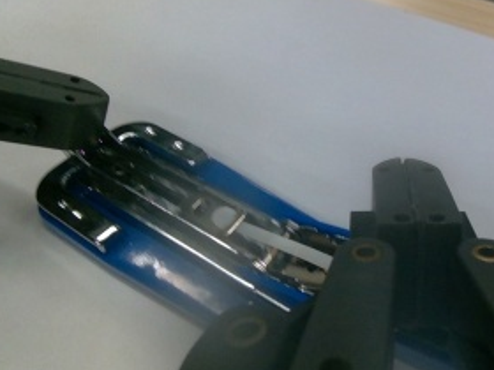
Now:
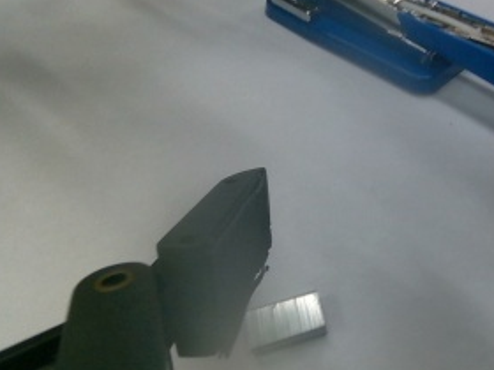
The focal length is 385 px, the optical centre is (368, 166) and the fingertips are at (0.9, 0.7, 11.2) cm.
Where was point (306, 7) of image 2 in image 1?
[95, 231]
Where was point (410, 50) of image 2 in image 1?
[267, 304]
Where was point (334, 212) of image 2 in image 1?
out of view
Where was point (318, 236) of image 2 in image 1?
out of view
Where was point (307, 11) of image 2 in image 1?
[99, 238]
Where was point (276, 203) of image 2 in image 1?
out of view
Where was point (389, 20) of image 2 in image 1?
[228, 255]
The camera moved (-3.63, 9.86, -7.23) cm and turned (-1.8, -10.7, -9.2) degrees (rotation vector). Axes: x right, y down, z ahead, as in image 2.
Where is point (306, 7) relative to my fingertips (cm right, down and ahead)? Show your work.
In image 1: (95, 231)
Lens distortion: small
With the camera's turn undone = (95, 231) rotated by (1.8, 10.7, 9.2) degrees = (187, 178)
Shift in y = 178 - 7 = 171 px
Pixels from centre = 178 - 166 = 12 px
Depth = (focal length * move down - pixels from centre * move ahead) / shift = (385 * 9.86 - 12 * (-7.23)) / 171 = (3796.1 - (-86.76)) / 171 = 3882.86 / 171 = 22.7 cm
Right of the camera = (x - centre x) * depth / focal length = (306 - 368) * 22.7 / 385 = -3.7 cm
Down from the camera = (y - centre y) * depth / focal length = (7 - 166) * 22.7 / 385 = -9.4 cm
From the fingertips = (right, down, depth) - fingertips = (-3.7, -9.4, 22.7) - (0.9, 0.7, 11.2) = (-4.6, -10.1, 11.5) cm
Would the fingertips close on that exact spot? no
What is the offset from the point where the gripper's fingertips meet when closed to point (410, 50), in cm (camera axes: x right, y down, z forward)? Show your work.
In image 1: (267, 304)
Lens distortion: small
With the camera's turn undone = (267, 304) rotated by (1.8, 10.7, 9.2) degrees = (323, 275)
Shift in y = 275 - 50 = 225 px
Pixels from centre = 275 - 166 = 109 px
Depth = (focal length * move down - pixels from centre * move ahead) / shift = (385 * 9.86 - 109 * (-7.23)) / 225 = (3796.1 - (-788.07)) / 225 = 4584.17 / 225 = 20.4 cm
Right of the camera = (x - centre x) * depth / focal length = (410 - 368) * 20.4 / 385 = 2.2 cm
Down from the camera = (y - centre y) * depth / focal length = (50 - 166) * 20.4 / 385 = -6.1 cm
From the fingertips = (right, down, depth) - fingertips = (2.2, -6.1, 20.4) - (0.9, 0.7, 11.2) = (1.3, -6.8, 9.2) cm
Would the fingertips close on that exact spot? no
